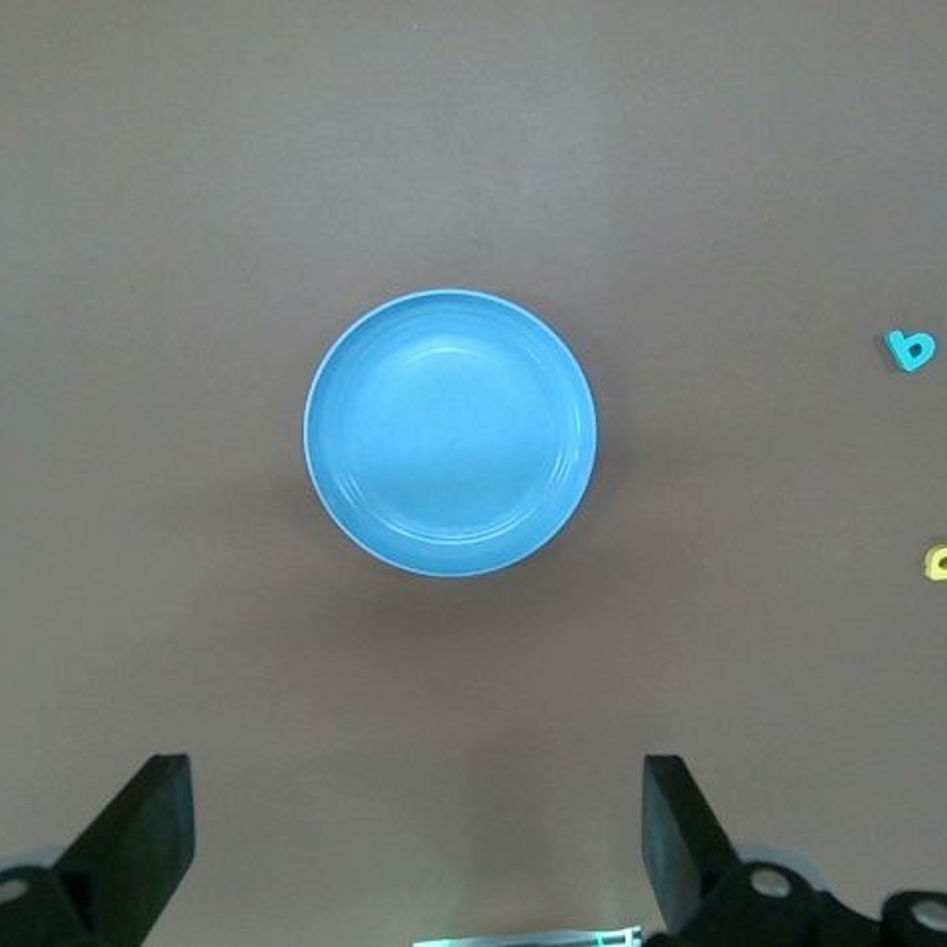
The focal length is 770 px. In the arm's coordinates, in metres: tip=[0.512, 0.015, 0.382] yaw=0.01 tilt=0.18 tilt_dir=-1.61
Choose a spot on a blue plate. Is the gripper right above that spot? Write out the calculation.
Blue plate: pixel (450, 425)
Spot straight below the gripper: (456, 426)
Error right in the picture ≈ -0.004 m
Error up in the picture ≈ 0.000 m
Picture right, in the arm's axes = (cos(yaw), sin(yaw)) = (cos(0.01), sin(0.01)) = (1.000, 0.010)
Picture up, in the arm's axes = (-sin(yaw), cos(yaw)) = (-0.010, 1.000)
Move = error right × picture right + error up × picture up = -0.004 × (1.000, 0.010) + 0.000 × (-0.010, 1.000) = (-0.004, 0.000) m
Goal = tip + move = (0.512, 0.015) + (-0.004, 0.000) = (0.508, 0.015) m
Length of the move = √((-0.004)² + 0.000²) = 0.004 m
Lined up (within 0.02 m)? 0.004 < 0.02, so yes
